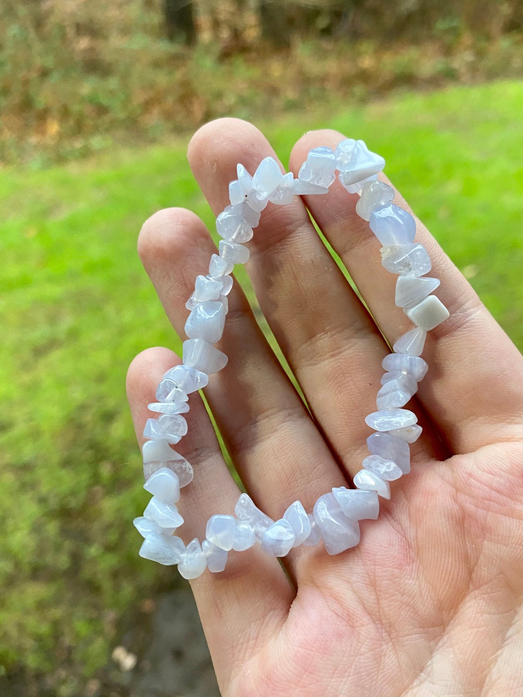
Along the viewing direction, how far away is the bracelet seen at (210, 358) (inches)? 5.6 in
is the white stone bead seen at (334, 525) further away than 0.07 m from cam Yes
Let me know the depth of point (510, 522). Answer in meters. 0.124 m
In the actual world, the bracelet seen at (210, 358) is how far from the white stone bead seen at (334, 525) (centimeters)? 3.6 cm
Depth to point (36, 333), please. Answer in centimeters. 18.8 cm
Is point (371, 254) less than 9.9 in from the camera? Yes
